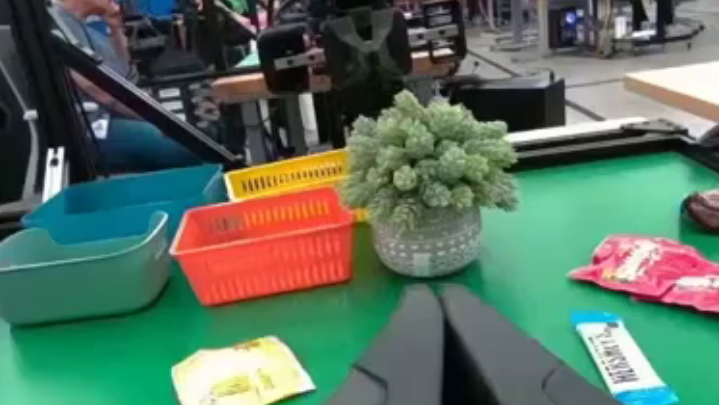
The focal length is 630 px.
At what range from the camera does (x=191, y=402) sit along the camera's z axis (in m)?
0.38

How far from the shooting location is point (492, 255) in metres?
0.54

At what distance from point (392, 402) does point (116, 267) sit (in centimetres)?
49.8

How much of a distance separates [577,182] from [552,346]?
331mm

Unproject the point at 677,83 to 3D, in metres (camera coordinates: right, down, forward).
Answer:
(0.531, -0.198, 1.039)

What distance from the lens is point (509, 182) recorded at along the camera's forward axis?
0.52m

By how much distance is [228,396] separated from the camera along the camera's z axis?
386 millimetres

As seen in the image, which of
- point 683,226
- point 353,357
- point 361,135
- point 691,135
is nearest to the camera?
point 353,357

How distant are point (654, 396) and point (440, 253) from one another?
0.21m

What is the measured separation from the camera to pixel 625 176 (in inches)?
26.95

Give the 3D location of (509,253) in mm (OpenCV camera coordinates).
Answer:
(130, 44, 540)

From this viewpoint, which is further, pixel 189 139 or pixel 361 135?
pixel 189 139

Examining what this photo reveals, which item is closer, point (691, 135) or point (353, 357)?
point (353, 357)

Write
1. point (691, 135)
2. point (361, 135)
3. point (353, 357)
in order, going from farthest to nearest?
1. point (691, 135)
2. point (361, 135)
3. point (353, 357)

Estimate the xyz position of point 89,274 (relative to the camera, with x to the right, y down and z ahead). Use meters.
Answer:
(-0.223, 0.060, 0.518)

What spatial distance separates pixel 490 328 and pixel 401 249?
1.388 feet

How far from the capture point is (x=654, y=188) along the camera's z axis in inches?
25.23

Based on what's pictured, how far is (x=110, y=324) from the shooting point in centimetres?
51.9

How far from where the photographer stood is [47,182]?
70.4cm

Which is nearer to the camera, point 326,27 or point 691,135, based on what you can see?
point 326,27

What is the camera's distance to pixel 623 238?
1.720ft

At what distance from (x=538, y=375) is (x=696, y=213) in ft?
1.78

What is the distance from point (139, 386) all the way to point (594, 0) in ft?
12.81
